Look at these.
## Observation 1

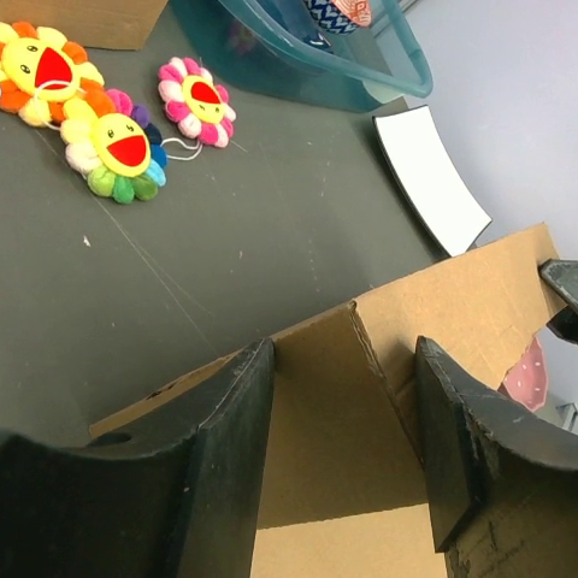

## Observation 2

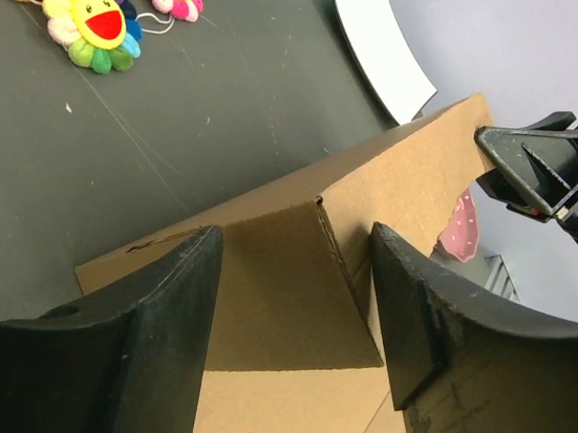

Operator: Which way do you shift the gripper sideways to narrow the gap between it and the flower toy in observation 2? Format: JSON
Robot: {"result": "left"}
